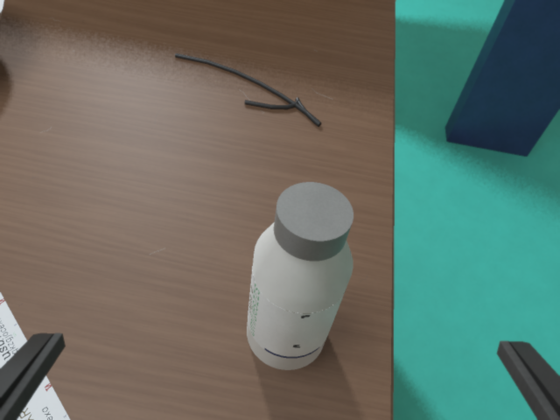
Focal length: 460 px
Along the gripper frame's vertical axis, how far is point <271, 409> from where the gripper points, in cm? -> down: 10.3 cm
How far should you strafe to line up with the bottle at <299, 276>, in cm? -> right: 0.7 cm
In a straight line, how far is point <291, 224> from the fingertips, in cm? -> 6.1 cm
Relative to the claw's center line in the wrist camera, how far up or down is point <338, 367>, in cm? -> down: 9.7 cm
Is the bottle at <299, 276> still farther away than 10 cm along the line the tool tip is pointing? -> no
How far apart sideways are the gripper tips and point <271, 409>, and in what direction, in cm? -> left: 0.5 cm
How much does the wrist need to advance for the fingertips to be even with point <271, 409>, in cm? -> 7.4 cm
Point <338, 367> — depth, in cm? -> 24.2 cm
